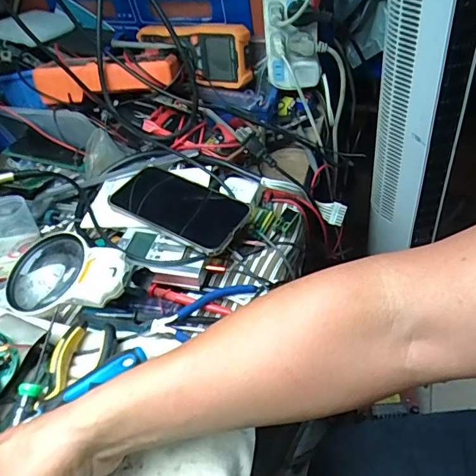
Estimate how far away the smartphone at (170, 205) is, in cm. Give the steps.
Opposite edges: (124, 183), (234, 235)
True span across the view ≈ 14.2 cm
Span in the image = √((234 − 124)² + (235 − 183)²) = 122 px
Focal length ≈ 460 px
Depth = focal length × true span ÷ span in the image = 460 × 14.2 ÷ 122 = 53.5 cm
